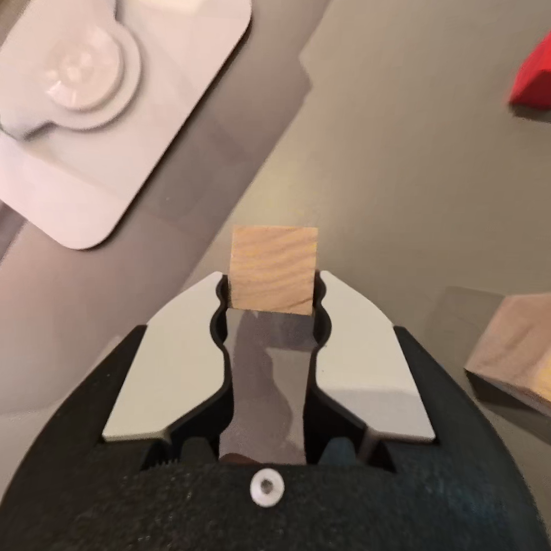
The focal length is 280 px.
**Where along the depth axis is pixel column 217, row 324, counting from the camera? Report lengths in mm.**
roughly 95 mm

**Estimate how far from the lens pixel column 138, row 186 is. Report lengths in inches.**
roughly 7.9 in

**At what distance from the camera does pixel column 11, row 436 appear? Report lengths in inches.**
roughly 7.4 in

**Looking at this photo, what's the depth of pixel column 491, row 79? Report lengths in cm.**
roughly 18.8 cm

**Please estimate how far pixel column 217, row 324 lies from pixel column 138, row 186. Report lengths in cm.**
roughly 15.3 cm

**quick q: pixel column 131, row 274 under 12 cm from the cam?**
no

